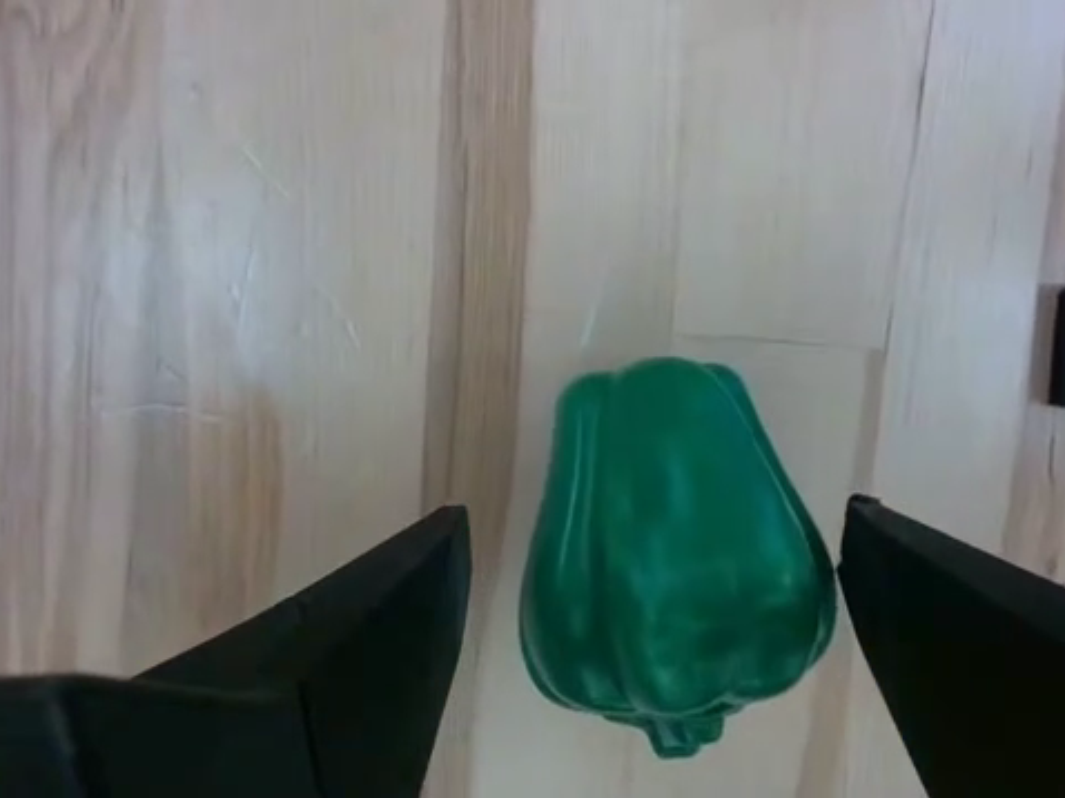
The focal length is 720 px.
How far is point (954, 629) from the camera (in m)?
0.077
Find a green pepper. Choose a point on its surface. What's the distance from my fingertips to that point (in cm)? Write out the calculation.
Where the fingertips would meet: pixel (651, 535), depth ≈ 11.0 cm
Green pepper: pixel (676, 553), depth ≈ 9.8 cm
Forward = object depth - fingertip depth = 9.8 - 11.0 = -1.2 cm
Right of the fingertips ≈ 0.2 cm
Down from the fingertips ≈ 0.1 cm
Straight-line distance = sqrt(forward^2 + right^2 + down^2) = sqrt((-1.2)^2 + 0.2^2 + 0.1^2) = 1.2 cm
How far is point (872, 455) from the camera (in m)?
0.145
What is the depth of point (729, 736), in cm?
14.6
